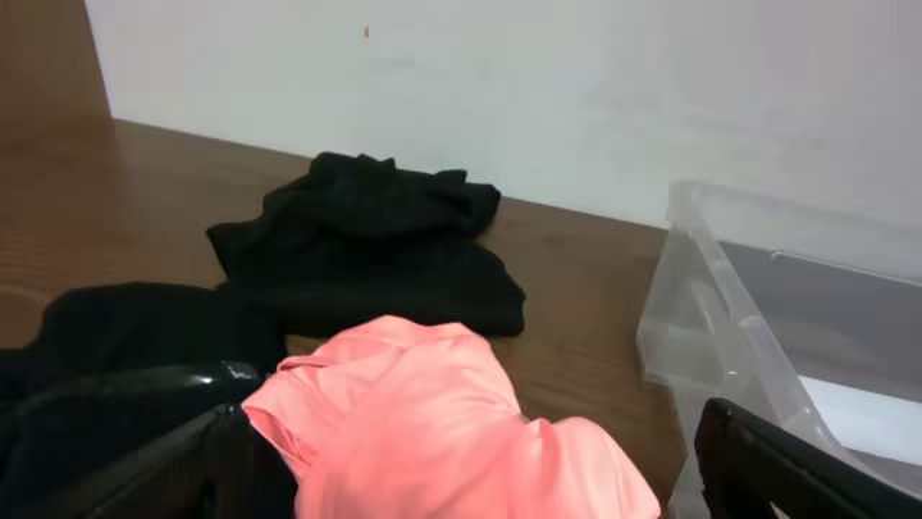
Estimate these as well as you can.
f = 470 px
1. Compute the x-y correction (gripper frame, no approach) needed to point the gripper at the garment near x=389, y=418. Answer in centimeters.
3.8 left, 10.7 down
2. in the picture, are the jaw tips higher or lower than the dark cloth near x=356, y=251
lower
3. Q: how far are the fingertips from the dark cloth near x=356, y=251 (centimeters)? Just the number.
28.6
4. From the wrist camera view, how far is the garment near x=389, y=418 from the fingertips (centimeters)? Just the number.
15.7
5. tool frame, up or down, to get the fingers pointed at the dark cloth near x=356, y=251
down
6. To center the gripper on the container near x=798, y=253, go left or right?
right
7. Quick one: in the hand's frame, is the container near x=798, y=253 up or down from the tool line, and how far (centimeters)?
8.7 down
